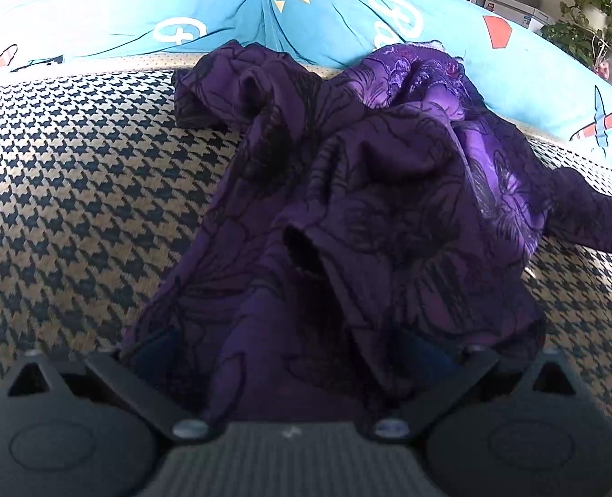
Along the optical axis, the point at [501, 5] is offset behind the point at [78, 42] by 1049 mm.
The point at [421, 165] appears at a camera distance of 199 mm.
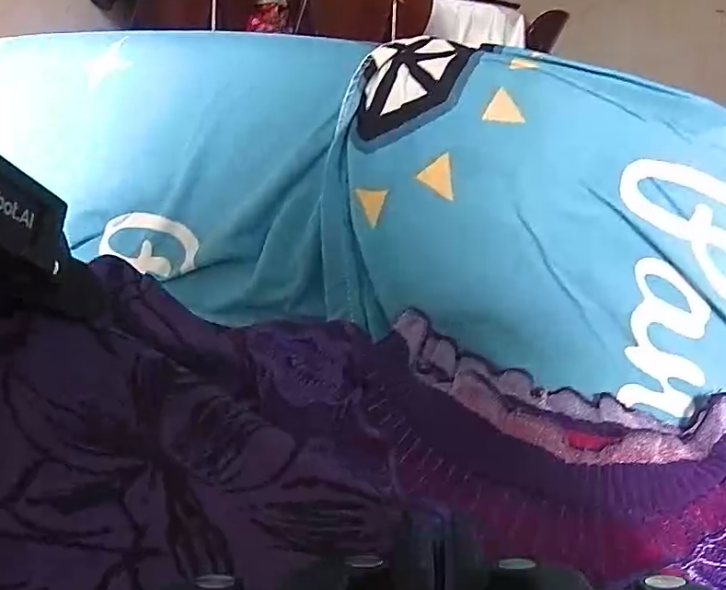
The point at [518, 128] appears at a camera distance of 315 mm.
